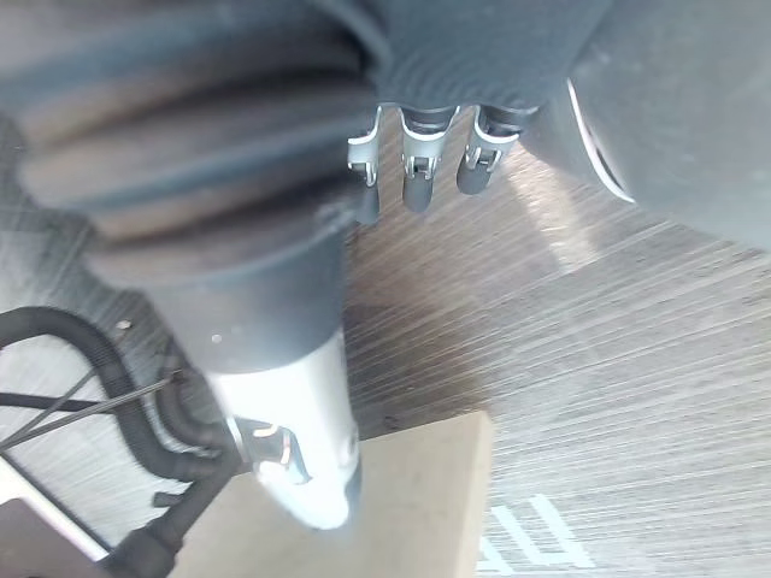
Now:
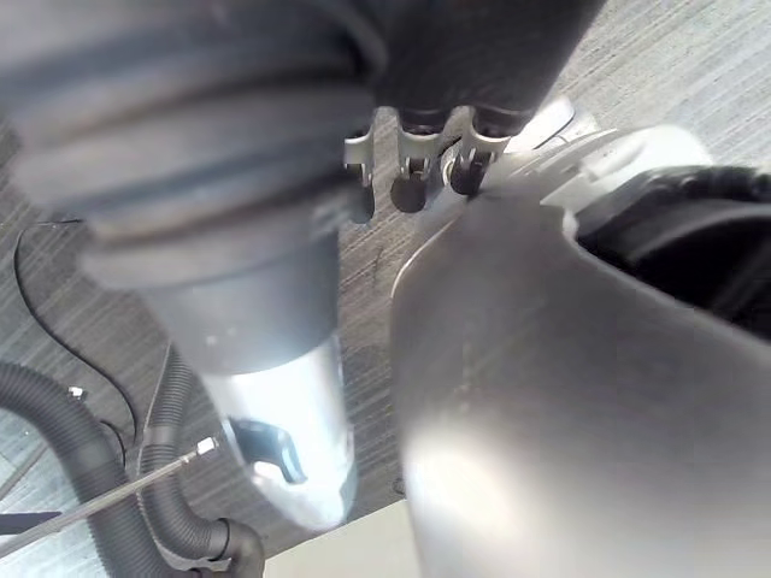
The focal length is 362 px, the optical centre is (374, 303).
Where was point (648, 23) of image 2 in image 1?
hidden
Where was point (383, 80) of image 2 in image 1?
on the gripper
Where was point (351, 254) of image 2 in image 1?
hidden
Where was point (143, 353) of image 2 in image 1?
hidden
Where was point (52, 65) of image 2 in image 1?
on the gripper
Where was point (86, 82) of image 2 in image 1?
on the gripper
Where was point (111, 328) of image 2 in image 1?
hidden
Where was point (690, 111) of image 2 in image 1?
hidden
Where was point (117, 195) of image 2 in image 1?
on the gripper
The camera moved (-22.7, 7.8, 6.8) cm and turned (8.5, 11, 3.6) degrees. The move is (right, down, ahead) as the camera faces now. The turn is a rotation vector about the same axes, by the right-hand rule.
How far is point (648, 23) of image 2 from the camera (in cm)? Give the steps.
Match in image 1: hidden, so can't triangulate
Depth ≈ 47.9 cm
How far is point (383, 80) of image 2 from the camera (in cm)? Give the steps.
Match in image 1: it moves with the camera, so can't triangulate
Depth ≈ 6.2 cm
